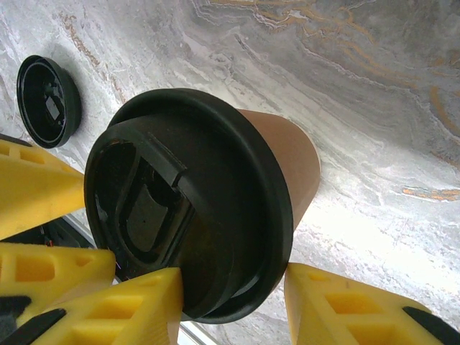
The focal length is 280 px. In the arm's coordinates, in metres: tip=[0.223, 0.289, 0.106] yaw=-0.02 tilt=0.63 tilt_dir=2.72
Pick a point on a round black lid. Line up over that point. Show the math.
Round black lid: pixel (180, 208)
Where the gripper would land: (234, 279)
Gap right in the image ~ -0.013 m
Gap up in the image ~ 0.026 m
Image right, in the arm's axes = (cos(yaw), sin(yaw)) = (cos(-0.02), sin(-0.02)) = (1.000, -0.020)
Image up, in the arm's axes = (-sin(yaw), cos(yaw)) = (0.020, 1.000)
Move = gap right * image right + gap up * image up = -0.013 * (1.000, -0.020) + 0.026 * (0.020, 1.000) = (-0.012, 0.026) m
Target = tip + move = (0.223, 0.289) + (-0.012, 0.026) = (0.211, 0.315) m
Length of the move = sqrt((-0.012)**2 + 0.026**2) = 0.029 m
Lined up before the move (within 0.02 m)? 0.029 >= 0.02, so no
